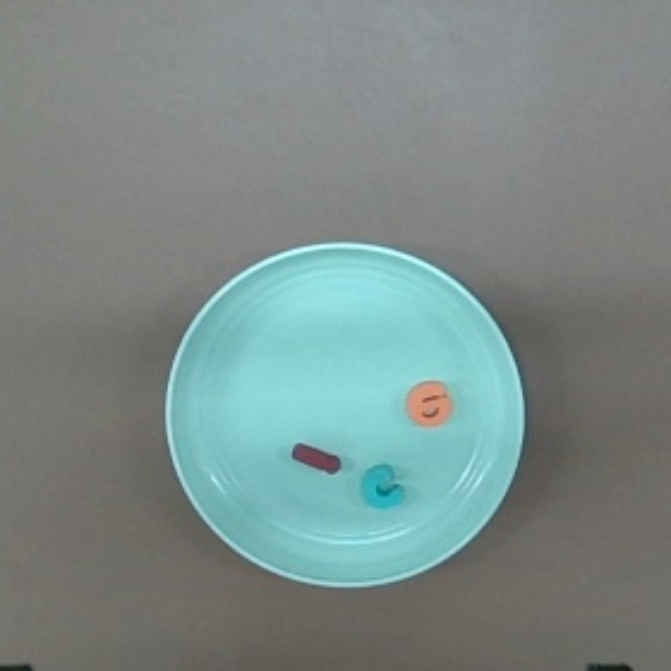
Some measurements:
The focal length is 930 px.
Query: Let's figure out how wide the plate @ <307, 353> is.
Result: 0.198 metres
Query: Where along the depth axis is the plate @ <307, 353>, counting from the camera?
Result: 0.527 metres
